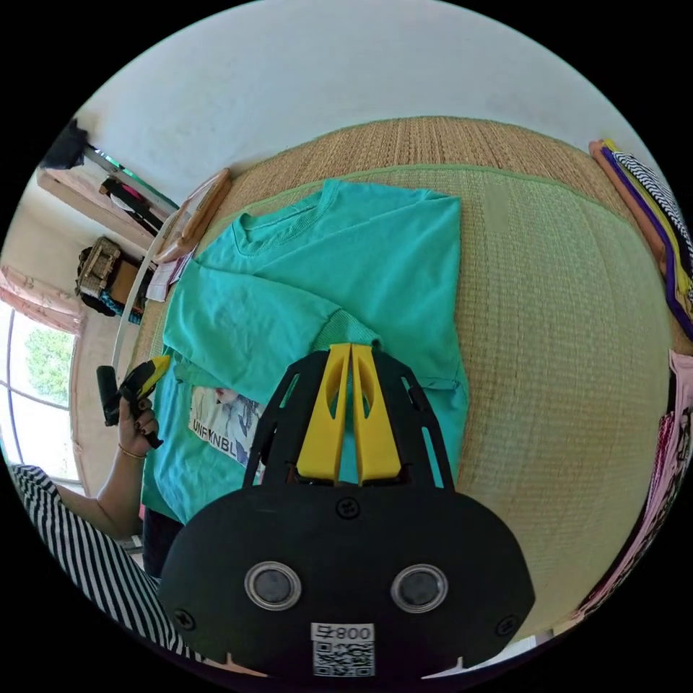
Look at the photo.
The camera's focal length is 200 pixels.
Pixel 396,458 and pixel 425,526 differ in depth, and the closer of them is pixel 425,526.
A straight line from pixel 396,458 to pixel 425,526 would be 1 in long.
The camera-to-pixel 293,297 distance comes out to 12 in.
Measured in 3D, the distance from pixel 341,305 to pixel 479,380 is 8 in.
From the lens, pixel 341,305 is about 11 in away.
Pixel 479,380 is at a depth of 8 in.
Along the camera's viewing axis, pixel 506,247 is 8 in out.
